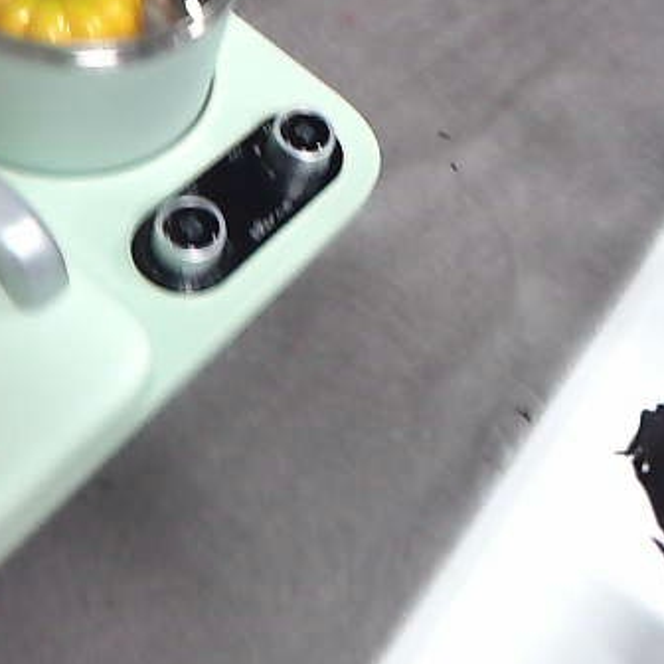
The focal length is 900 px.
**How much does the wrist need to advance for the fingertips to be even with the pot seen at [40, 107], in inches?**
Around 10.6 inches forward.

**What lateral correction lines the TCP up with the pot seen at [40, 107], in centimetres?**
Probably 11.4 centimetres left.

